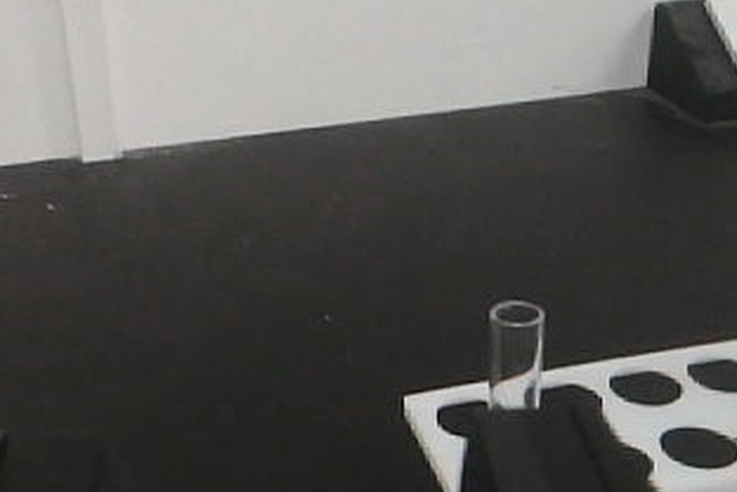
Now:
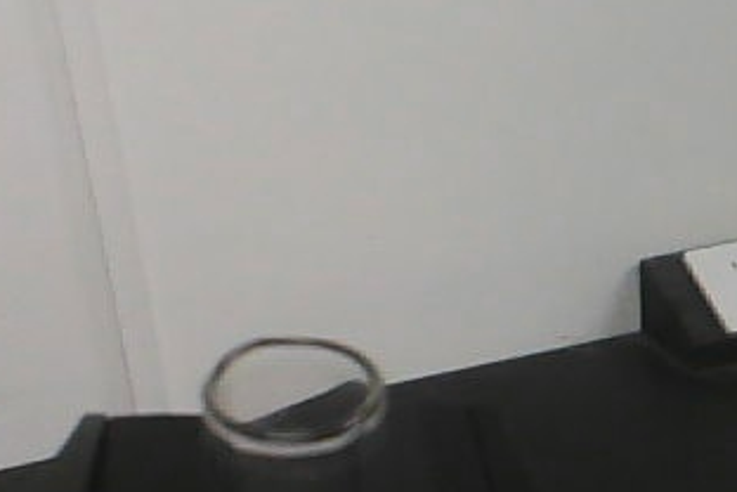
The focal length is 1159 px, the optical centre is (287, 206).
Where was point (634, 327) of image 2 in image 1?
[638, 81]
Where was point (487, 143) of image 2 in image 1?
out of view
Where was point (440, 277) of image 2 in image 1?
[431, 2]
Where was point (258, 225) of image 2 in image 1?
out of view
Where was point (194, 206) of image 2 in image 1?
out of view
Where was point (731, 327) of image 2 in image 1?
out of view
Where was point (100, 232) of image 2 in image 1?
out of view
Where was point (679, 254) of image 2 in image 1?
out of view
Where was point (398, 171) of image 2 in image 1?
out of view
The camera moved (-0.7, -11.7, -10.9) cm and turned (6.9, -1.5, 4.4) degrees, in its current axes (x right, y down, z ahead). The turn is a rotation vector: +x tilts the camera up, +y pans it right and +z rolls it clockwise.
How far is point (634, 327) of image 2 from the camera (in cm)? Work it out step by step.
In image 1: (638, 81)
Lens distortion: small
Corrected for the turn = (638, 81) rotated by (-6.9, 1.5, -4.4) degrees = (663, 193)
Parallax in y = 193 - 327 = -134 px
Pixels from centre = 193 - 206 = -13 px
Depth = (focal length * move down - pixels from centre * move ahead) / parallax = (1159 * (-11.7) - (-13) * (-10.9)) / (-134) = (-13560.3 - 141.7) / (-134) = -13702 / (-134) = 102.3 cm
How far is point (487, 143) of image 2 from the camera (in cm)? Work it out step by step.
In image 1: out of view, so can't triangulate
Depth: about 96.0 cm
